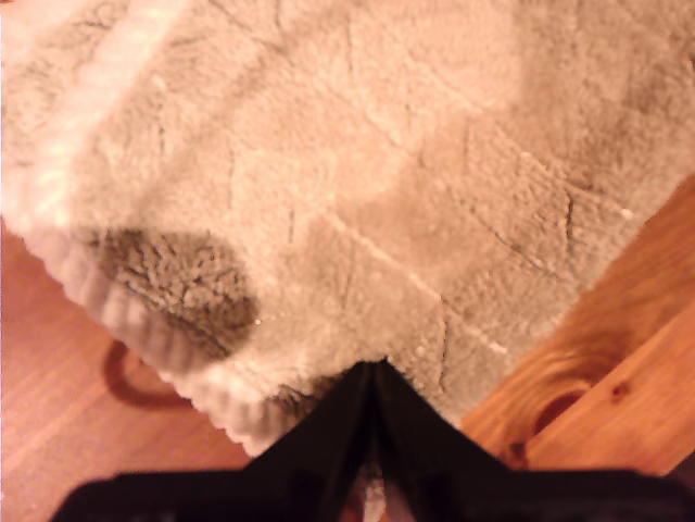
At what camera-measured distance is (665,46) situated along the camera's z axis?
0.401 ft

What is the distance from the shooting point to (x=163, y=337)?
112 mm

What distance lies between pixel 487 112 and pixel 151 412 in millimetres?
111

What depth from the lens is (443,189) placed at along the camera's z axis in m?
0.119

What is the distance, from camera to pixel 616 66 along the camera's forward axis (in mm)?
121

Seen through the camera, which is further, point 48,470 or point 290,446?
point 48,470

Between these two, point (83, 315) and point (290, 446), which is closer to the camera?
point (290, 446)

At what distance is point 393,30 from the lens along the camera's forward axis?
111 millimetres

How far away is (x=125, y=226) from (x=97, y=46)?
0.120 ft

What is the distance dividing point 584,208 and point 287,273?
77mm

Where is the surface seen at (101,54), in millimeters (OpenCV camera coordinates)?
(-52, -44, 100)

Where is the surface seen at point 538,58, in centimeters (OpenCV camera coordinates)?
(4.2, -5.1, 11.7)

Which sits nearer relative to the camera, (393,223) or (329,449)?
(329,449)

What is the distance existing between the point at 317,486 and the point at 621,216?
4.10 inches

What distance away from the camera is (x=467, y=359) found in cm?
12.6

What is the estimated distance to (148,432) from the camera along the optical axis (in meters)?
0.125

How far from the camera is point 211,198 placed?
10.9cm

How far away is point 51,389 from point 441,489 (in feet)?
0.337

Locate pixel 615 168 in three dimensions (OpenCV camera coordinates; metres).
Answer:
(0.064, -0.026, 0.124)

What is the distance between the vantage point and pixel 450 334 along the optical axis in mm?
124

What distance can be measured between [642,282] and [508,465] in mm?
65
